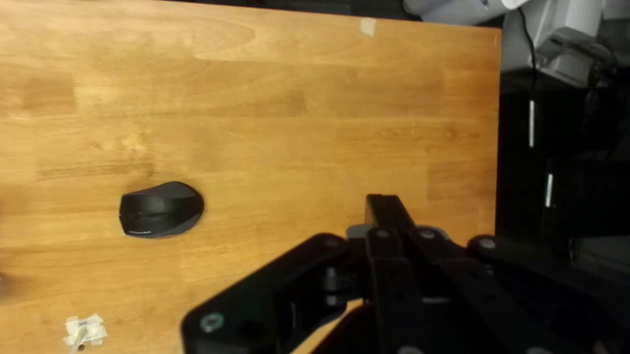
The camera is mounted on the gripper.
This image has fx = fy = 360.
> Can you see the mouse? True or false?
True
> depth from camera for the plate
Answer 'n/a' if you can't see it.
n/a
